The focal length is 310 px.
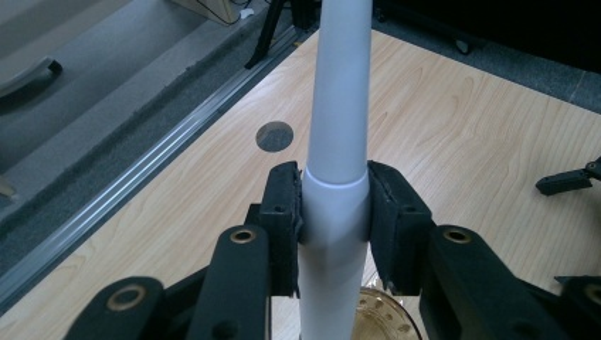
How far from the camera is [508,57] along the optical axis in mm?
1178

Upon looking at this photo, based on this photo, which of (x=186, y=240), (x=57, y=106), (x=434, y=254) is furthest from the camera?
(x=57, y=106)

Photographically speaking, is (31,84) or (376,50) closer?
(376,50)

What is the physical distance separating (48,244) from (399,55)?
121.2cm

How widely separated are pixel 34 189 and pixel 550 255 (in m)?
1.476

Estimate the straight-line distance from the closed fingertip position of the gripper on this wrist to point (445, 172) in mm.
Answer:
280

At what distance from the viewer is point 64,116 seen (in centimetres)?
128.9

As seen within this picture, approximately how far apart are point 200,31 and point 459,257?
5.413 feet

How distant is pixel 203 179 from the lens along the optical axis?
0.377m

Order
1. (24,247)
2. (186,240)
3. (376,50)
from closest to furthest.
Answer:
(186,240) < (376,50) < (24,247)

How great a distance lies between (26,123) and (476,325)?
1.743 metres

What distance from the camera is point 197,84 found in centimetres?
131.7

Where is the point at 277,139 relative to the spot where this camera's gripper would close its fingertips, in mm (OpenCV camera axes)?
(-41, -48, 290)

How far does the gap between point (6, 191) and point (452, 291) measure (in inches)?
59.11

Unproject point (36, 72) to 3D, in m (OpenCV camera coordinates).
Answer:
(-1.199, -0.441, 1.384)

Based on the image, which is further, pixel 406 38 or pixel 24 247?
pixel 406 38

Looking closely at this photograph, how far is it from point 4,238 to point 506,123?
57.39 inches

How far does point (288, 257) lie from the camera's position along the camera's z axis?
3.10 inches

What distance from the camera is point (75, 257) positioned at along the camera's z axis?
0.344 metres

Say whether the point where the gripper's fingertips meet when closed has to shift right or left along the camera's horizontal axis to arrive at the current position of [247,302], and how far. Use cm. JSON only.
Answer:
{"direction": "left", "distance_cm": 1.9}

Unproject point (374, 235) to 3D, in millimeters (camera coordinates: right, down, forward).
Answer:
(23, 20, 94)

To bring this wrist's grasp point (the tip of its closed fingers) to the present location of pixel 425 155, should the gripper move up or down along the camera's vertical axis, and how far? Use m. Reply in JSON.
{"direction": "up", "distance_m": 0.025}

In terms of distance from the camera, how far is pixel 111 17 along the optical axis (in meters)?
1.615

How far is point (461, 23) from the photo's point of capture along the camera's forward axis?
1.189m

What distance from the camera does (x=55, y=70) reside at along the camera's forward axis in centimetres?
144.5

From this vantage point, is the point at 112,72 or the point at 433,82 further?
the point at 112,72

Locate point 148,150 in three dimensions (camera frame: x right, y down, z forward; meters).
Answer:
(-0.585, -0.074, 1.174)
